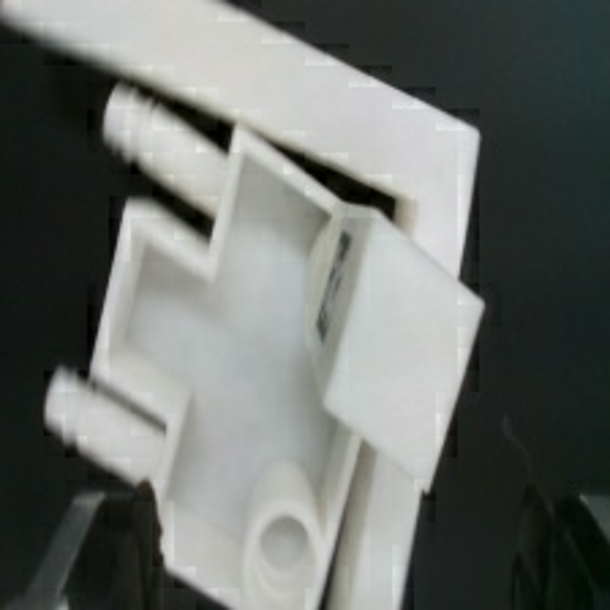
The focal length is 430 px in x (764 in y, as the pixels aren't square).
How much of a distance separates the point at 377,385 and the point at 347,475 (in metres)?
0.073

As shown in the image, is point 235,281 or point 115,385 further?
point 235,281

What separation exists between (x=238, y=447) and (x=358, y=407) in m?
0.102

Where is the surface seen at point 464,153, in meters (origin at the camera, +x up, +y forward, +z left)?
(0.032, 0.166, -0.060)

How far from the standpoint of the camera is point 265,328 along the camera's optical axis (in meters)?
0.191

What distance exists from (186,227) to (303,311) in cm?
5.5

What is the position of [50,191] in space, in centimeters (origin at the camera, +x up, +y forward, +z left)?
(2.5, 18.0, 10.8)

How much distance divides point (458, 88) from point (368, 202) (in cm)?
5.0

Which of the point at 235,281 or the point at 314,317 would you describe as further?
the point at 235,281

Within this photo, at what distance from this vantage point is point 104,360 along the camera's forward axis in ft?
0.531

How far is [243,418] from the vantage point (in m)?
0.194

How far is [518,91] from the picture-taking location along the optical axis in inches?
7.62

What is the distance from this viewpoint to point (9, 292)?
182 mm

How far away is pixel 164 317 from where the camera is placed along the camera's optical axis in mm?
186

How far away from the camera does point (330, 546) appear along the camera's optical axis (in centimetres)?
17.5

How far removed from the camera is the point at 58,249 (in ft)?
0.597

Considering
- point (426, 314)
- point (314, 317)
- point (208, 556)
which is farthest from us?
point (208, 556)

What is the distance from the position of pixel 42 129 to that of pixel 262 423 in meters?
0.115

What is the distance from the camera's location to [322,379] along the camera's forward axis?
0.368 ft

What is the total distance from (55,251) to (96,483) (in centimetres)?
5.9

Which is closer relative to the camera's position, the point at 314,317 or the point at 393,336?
the point at 393,336

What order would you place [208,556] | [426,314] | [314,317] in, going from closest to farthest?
[426,314]
[314,317]
[208,556]

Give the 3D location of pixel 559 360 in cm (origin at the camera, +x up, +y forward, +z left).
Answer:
(-1.6, 20.7, -12.0)
